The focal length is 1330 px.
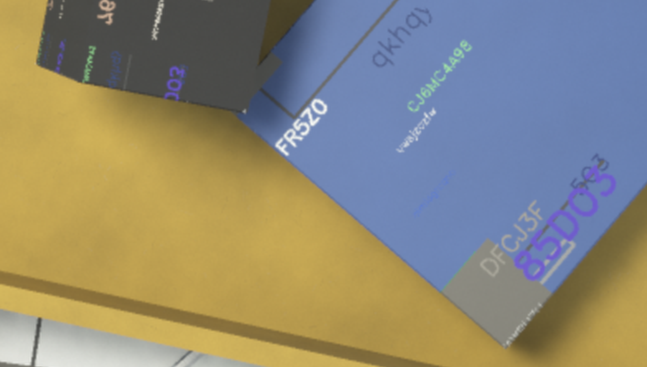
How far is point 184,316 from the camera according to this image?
0.58m

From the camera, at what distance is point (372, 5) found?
1.847 feet

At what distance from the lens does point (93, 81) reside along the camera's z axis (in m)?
0.50

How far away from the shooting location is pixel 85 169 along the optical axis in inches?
24.57

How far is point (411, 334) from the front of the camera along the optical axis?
1.969 feet

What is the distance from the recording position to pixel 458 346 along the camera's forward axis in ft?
1.96

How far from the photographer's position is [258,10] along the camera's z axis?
20.66 inches
